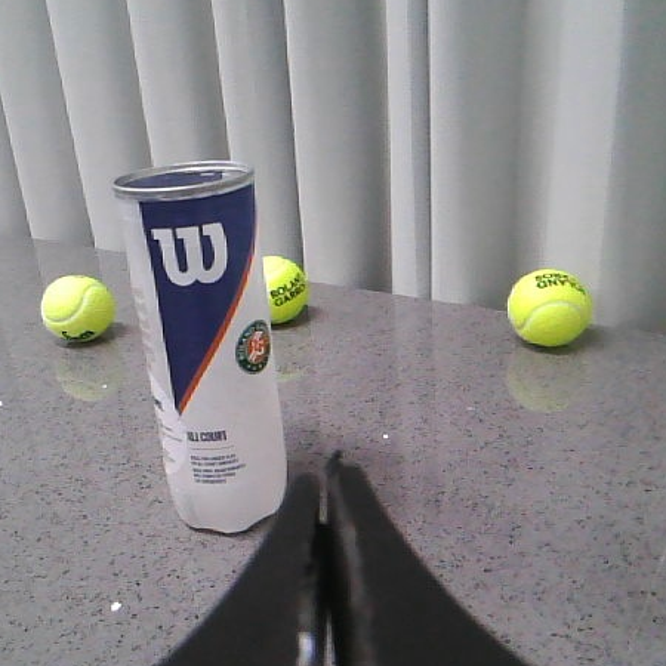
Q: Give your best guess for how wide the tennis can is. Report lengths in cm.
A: That'd be about 6.6 cm.
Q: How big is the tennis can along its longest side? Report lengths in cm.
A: Best guess, 21.0 cm.
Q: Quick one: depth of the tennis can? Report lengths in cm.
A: 34.5 cm, roughly.
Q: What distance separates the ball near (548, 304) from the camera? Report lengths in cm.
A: Close to 59.9 cm.
